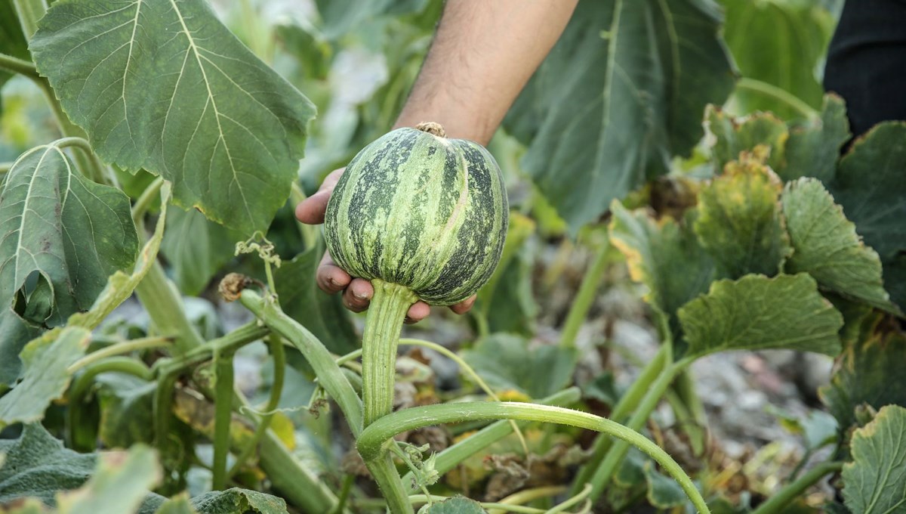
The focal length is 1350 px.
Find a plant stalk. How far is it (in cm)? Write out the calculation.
Location: (489, 436)
Opposite edges: (402, 481), (578, 389)
Span in the image = √((578 - 402)² + (481 - 389)²) = 199 px
Actual span ≈ 16.4 cm
Distance from the camera = focal length · actual span / span in the image = 1350 · 16.4 / 199 = 111.3 cm
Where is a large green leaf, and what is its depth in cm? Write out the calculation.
Location: (762, 317)
Opposite edges: (680, 318), (842, 317)
Span in the image = √((842 - 680)² + (318 - 317)²) = 162 px
Actual span ≈ 14.8 cm
Distance from the camera = focal length · actual span / span in the image = 1350 · 14.8 / 162 = 123.3 cm
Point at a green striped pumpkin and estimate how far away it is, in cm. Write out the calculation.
Location: (420, 214)
Opposite edges: (330, 201), (506, 227)
Span in the image = √((506 - 330)² + (227 - 201)²) = 178 px
Actual span ≈ 13.6 cm
Distance from the camera = focal length · actual span / span in the image = 1350 · 13.6 / 178 = 103.1 cm
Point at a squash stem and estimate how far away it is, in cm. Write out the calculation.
Location: (381, 347)
Opposite edges: (371, 423), (390, 283)
Span in the image = √((390 - 371)² + (423 - 283)²) = 141 px
Actual span ≈ 10.4 cm
Distance from the camera = focal length · actual span / span in the image = 1350 · 10.4 / 141 = 99.6 cm
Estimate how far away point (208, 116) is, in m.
1.130
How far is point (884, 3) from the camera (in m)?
1.445
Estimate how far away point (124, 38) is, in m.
1.109
